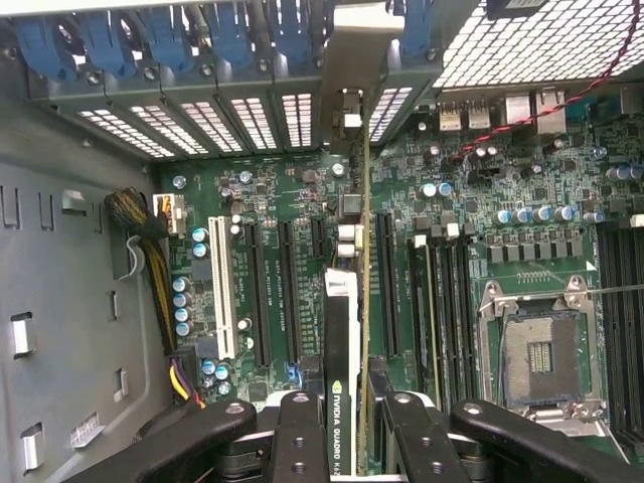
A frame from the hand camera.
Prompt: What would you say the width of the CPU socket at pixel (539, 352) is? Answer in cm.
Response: About 7.7 centimeters

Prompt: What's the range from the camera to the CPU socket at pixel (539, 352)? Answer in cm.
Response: About 25.4 centimeters

